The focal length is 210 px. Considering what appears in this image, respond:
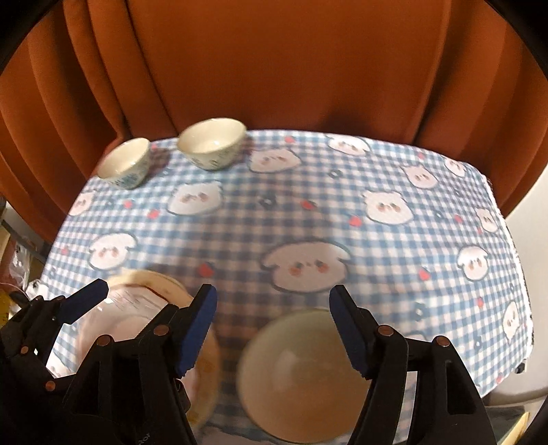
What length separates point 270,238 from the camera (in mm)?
299

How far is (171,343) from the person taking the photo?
6.5cm

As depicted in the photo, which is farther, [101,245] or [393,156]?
[393,156]

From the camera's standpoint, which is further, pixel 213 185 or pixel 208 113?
pixel 208 113

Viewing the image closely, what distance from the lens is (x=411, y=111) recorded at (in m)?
0.342

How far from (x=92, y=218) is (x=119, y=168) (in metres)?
0.123

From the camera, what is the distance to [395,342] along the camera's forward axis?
64mm

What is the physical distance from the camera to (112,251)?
28.6 centimetres

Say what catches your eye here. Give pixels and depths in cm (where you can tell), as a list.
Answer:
- orange curtain (274, 68): 31.7 cm
- larger bowl (211, 142): 37.9 cm
- small bowl (125, 164)

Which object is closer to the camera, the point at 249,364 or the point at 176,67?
the point at 249,364

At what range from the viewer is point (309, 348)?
0.172 meters

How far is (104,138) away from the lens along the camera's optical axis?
427 mm

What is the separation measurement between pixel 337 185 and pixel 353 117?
0.637 ft

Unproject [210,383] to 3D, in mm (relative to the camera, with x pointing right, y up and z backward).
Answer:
(-59, -144, -160)

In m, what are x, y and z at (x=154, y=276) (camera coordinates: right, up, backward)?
(-0.141, -0.050, -0.222)

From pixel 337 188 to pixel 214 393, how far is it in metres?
0.352

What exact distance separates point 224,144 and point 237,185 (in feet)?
0.327

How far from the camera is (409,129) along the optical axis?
386 mm
